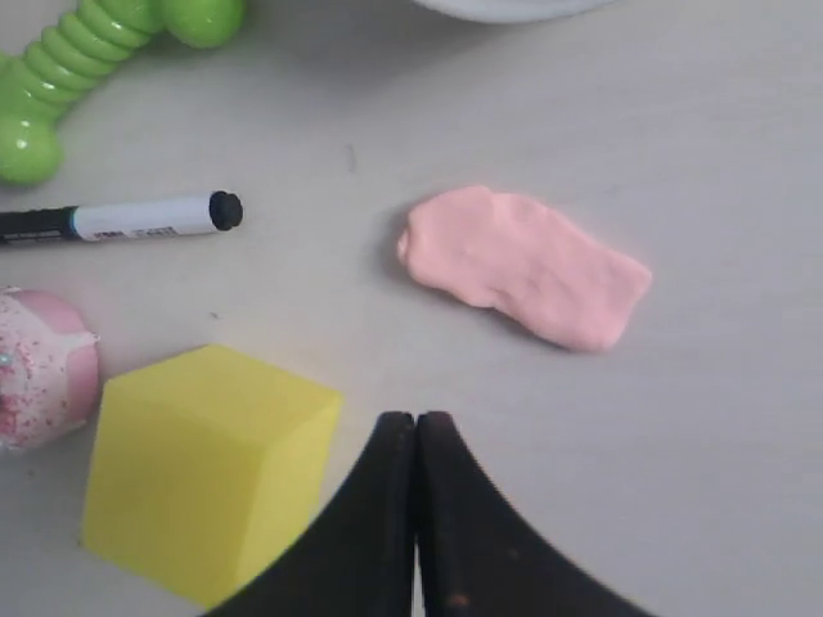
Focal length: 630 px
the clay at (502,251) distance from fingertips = 10.8 cm
